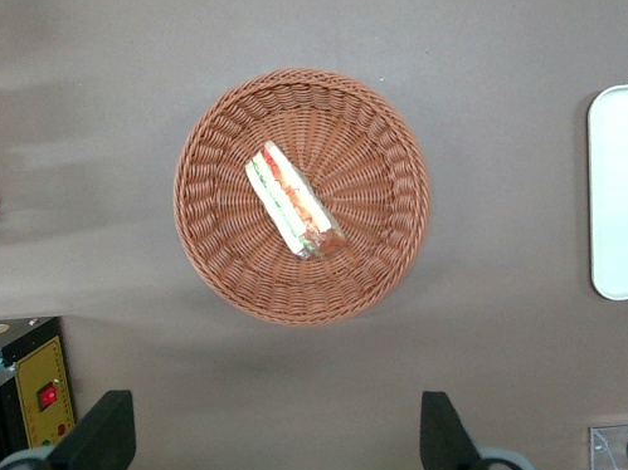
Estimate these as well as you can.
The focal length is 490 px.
Operator: Can you tell how far the sandwich seen at (290, 202) is from the camera? Roughly is fine.
Robot: The depth at the sandwich seen at (290, 202) is 52 cm.
Operator: need distance the basket seen at (214, 249) to the sandwich seen at (290, 202)
Roughly is fine.
Robot: The actual distance between the basket seen at (214, 249) and the sandwich seen at (290, 202) is close to 13 cm.
Operator: What distance is there between the point at (203, 419) and the point at (100, 45)? Roughly is fine.
Robot: A string stretched from the point at (203, 419) to the point at (100, 45) would measure 49 cm.
